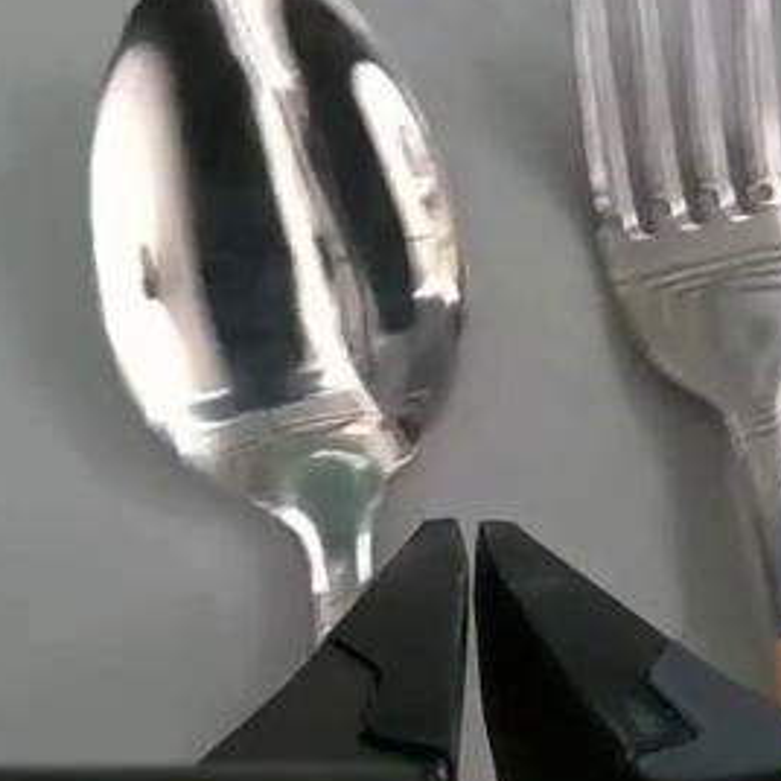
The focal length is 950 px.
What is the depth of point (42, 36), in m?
0.125
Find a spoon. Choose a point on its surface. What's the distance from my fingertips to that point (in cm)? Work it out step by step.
Where the fingertips would meet: at (488, 571), depth ≈ 10.9 cm
Spoon: at (275, 246), depth ≈ 11.0 cm
Forward = object depth − fingertip depth = 11.0 − 10.9 = 0.1 cm
Right of the fingertips ≈ -2.5 cm
Down from the fingertips ≈ -3.8 cm
Distance = √(forward² + right² + down²) = √(0.1² + (-2.5)² + (-3.8)²) = 4.5 cm
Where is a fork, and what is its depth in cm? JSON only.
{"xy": [697, 228], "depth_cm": 11.8}
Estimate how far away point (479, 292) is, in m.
0.121
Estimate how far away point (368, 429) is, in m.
0.112
